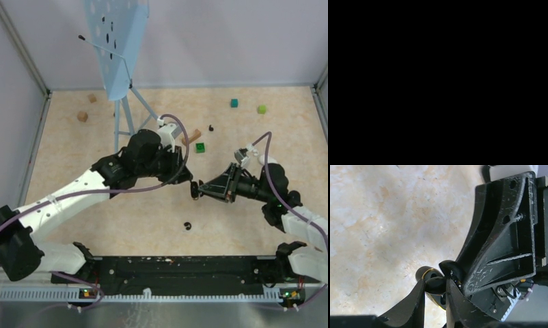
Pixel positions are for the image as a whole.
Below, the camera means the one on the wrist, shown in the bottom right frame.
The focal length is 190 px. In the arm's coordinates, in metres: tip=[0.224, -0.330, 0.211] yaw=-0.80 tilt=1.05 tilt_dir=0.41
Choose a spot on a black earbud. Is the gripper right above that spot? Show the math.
Black earbud: pixel (436, 282)
Spot straight below the gripper: (436, 284)
Offset right in the picture ≈ -0.001 m
Offset up in the picture ≈ 0.002 m
Picture right, in the arm's axes = (cos(yaw), sin(yaw)) = (cos(-0.80), sin(-0.80)) = (0.697, -0.717)
Picture up, in the arm's axes = (-sin(yaw), cos(yaw)) = (0.717, 0.697)
Move = offset right × picture right + offset up × picture up = -0.001 × (0.697, -0.717) + 0.002 × (0.717, 0.697) = (0.001, 0.002) m
Goal = tip + move = (0.224, -0.330) + (0.001, 0.002) = (0.225, -0.328) m
Distance to move = √(0.001² + 0.002²) = 0.002 m
Lined up (within 0.02 m)? 0.002 < 0.02, so yes
